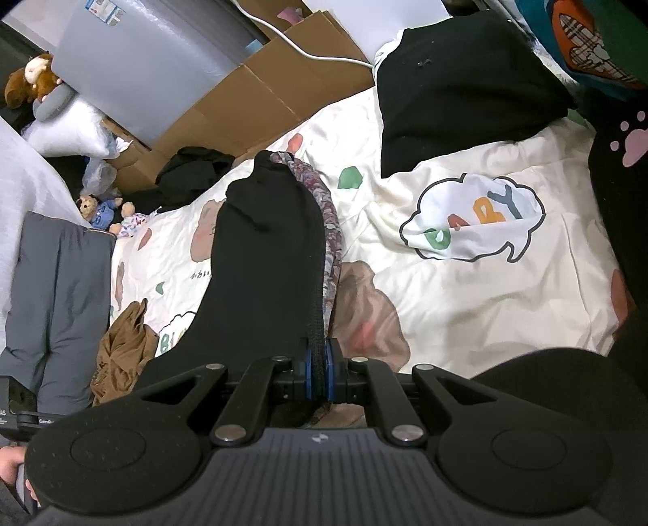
What's the distance between the quilt at (465, 307) and the cloth at (267, 258)? No need to be exact.
Answer: 11 in
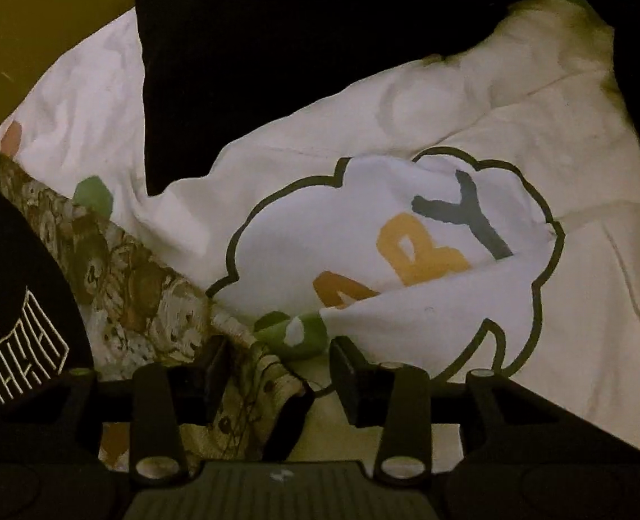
What's the distance between the floral patterned cloth at (131, 272) and pixel (348, 232)? No need to be exact.
Answer: 4 in
